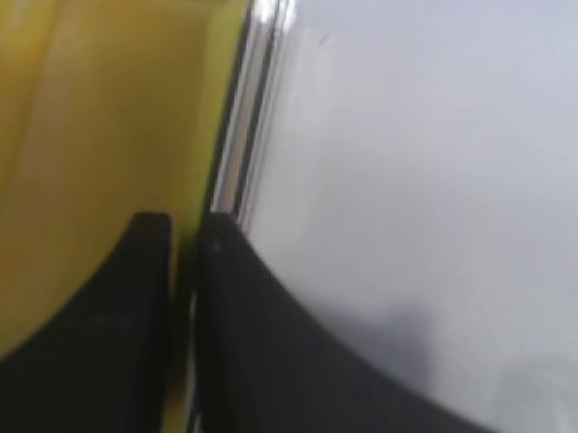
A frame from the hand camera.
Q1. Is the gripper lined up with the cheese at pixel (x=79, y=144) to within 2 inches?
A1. Yes.

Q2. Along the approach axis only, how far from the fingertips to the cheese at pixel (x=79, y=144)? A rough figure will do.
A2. About 0.05 meters.

